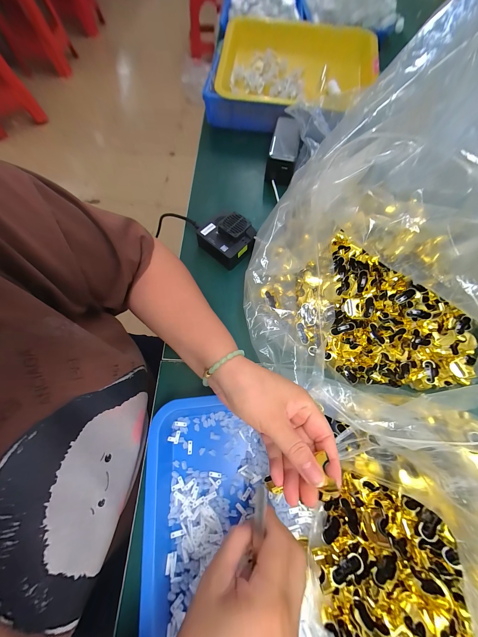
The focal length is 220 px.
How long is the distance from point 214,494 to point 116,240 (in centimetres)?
29.6

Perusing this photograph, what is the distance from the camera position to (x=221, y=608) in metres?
0.150

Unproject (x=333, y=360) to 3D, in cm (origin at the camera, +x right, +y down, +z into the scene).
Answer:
(12.8, 5.7, 29.4)

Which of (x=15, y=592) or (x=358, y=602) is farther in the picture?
(x=358, y=602)

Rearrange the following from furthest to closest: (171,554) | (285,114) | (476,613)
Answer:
(285,114), (171,554), (476,613)

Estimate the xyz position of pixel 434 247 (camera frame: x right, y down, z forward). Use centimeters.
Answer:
(28.5, -10.4, 31.7)

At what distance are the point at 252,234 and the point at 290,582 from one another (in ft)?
1.235

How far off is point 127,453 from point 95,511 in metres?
0.045

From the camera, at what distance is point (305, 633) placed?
200 mm

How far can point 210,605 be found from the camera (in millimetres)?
154

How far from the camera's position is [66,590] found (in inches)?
6.39

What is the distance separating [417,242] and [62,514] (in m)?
0.497

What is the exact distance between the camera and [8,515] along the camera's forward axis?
0.486 ft

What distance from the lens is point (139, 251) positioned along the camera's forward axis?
9.96 inches

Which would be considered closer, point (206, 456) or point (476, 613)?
point (476, 613)

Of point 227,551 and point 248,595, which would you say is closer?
point 248,595

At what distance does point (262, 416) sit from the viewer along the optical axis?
0.197m

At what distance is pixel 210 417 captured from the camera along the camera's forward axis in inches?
10.79

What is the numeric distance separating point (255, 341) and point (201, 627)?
224mm

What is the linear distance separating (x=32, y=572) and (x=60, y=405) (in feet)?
0.354

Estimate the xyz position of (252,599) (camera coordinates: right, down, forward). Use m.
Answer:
(0.009, 0.190, 0.146)

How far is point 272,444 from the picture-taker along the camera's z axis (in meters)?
0.219

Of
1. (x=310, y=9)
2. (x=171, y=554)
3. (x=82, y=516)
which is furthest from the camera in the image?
(x=310, y=9)
